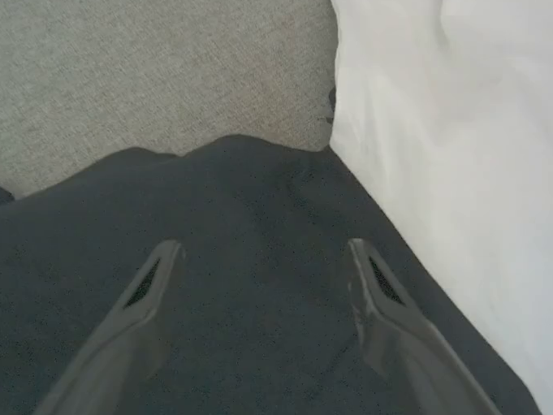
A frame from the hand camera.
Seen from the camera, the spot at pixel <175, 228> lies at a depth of 185 mm.
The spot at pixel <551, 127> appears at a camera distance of 177 mm.
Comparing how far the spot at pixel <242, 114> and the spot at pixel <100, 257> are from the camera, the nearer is the spot at pixel <100, 257>.
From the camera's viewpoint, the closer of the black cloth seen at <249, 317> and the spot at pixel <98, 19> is the black cloth seen at <249, 317>.
